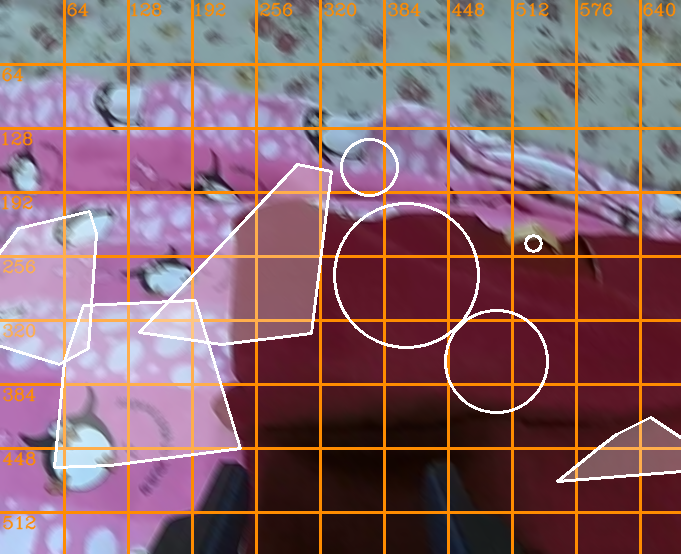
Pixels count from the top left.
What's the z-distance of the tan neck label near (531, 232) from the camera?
0.333 meters.
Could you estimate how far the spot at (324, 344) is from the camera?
0.192 meters.
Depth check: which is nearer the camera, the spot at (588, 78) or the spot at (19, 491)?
The spot at (19, 491).
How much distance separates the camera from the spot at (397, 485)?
0.149 meters.
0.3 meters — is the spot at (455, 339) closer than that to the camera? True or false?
True.
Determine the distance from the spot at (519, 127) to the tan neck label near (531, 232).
0.101 meters.
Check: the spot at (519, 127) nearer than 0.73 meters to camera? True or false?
True.
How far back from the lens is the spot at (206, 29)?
0.392 meters.
